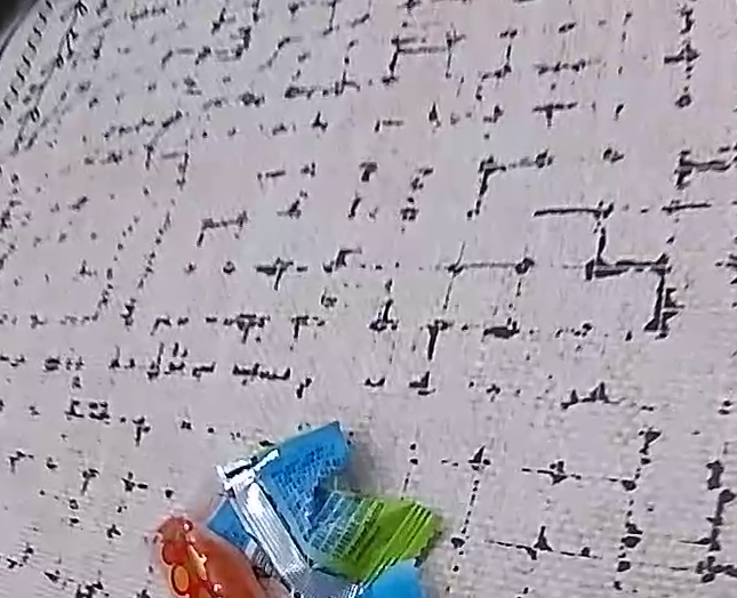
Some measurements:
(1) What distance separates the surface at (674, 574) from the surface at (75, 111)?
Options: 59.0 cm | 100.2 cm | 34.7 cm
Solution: 34.7 cm
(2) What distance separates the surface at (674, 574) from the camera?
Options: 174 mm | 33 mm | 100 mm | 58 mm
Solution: 174 mm
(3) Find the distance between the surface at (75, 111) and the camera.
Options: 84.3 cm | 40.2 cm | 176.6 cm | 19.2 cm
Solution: 40.2 cm
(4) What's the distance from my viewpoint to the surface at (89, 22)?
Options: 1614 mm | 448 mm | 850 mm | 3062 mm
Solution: 448 mm
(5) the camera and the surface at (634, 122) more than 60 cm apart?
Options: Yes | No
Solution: No
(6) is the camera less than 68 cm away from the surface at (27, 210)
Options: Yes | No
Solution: Yes
